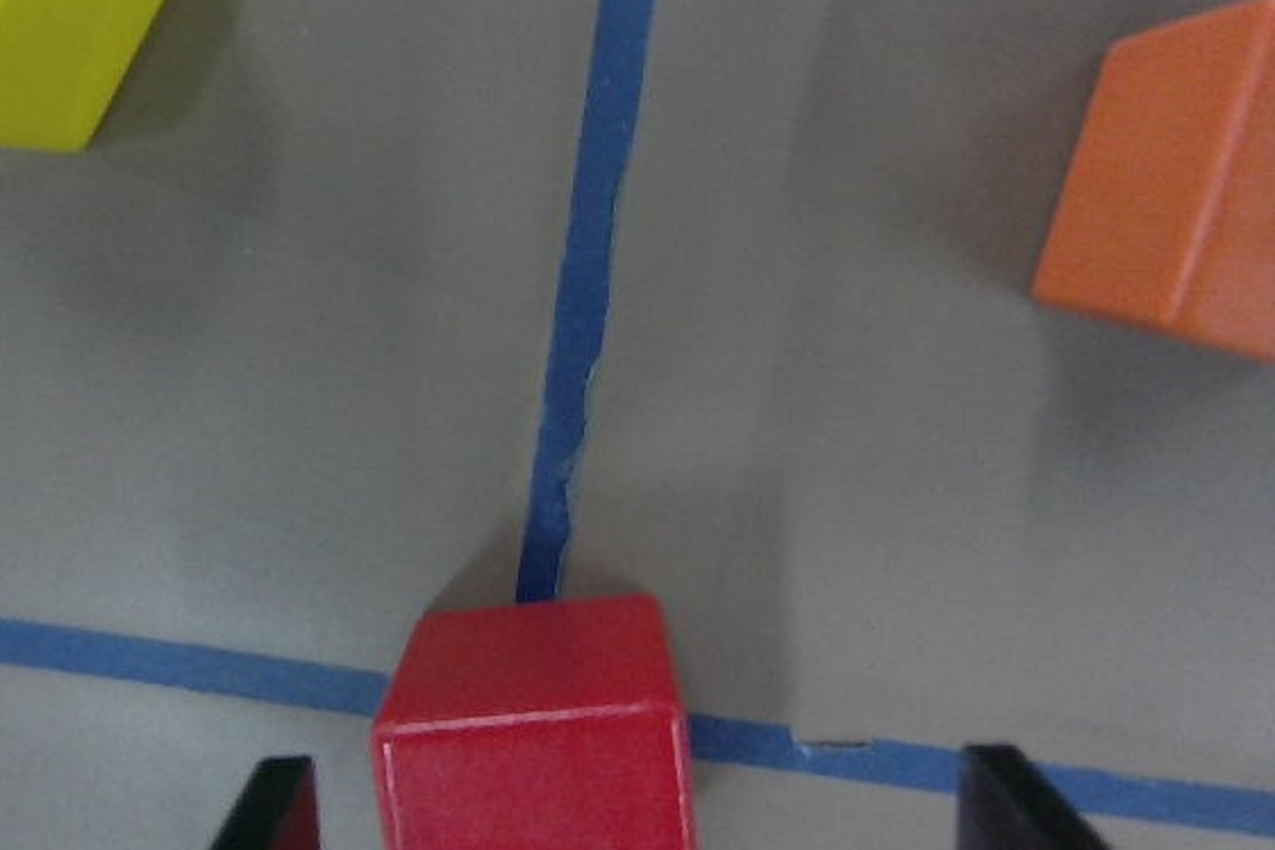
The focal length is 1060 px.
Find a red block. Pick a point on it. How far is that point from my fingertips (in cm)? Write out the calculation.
Where the fingertips would meet: at (630, 773), depth: about 16.0 cm
Red block: at (530, 739), depth: about 16.4 cm
Ahead = object depth - fingertip depth = 16.4 - 16.0 = 0.4 cm
Right of the fingertips: about -1.5 cm
Down from the fingertips: about -0.4 cm
Total distance = sqrt(ahead^2 + right^2 + down^2) = sqrt(0.4^2 + (-1.5)^2 + (-0.4)^2) = 1.6 cm
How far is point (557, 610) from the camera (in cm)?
20.5
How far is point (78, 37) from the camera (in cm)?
17.2
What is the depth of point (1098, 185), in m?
0.177
